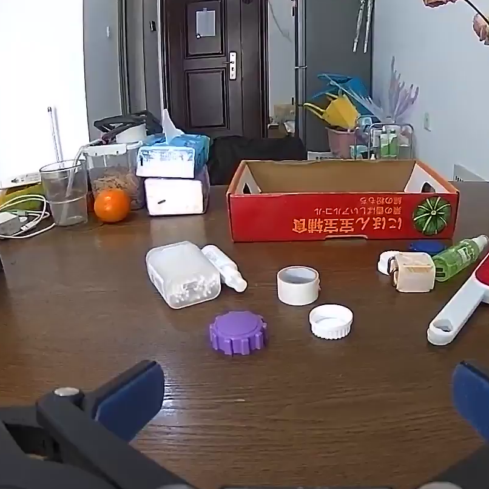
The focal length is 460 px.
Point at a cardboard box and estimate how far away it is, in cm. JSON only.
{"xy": [330, 199], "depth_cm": 60.4}
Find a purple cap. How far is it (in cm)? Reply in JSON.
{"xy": [239, 330], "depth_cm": 39.6}
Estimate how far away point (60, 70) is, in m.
2.428
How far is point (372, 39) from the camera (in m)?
3.014
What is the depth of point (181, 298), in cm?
45.9
